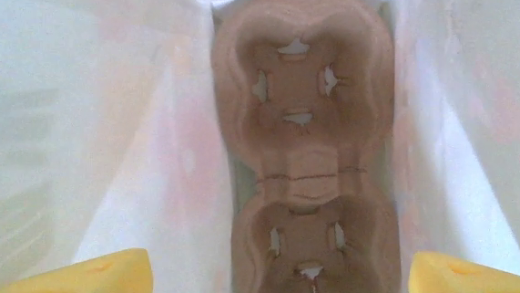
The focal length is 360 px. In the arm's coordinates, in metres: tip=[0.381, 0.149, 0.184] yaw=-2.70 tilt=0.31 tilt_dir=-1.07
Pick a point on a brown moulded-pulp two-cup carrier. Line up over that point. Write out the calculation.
Brown moulded-pulp two-cup carrier: at (301, 163)
Where the gripper would land: (285, 164)
Gap right in the image ≈ 0.009 m
Gap up in the image ≈ 0.001 m
Image right, in the arm's axes = (cos(yaw), sin(yaw)) = (cos(-2.70), sin(-2.70)) = (-0.904, -0.427)
Image up, in the arm's axes = (-sin(yaw), cos(yaw)) = (0.427, -0.904)
Move = gap right × image right + gap up × image up = 0.009 × (-0.904, -0.427) + 0.001 × (0.427, -0.904) = (-0.008, -0.005) m
New position = tip + move = (0.381, 0.149) + (-0.008, -0.005) = (0.373, 0.144) m
Length of the move = √((-0.008)² + (-0.005)²) = 0.009 m
Lined up to begin with (within 0.02 m)? 0.009 < 0.02, so yes
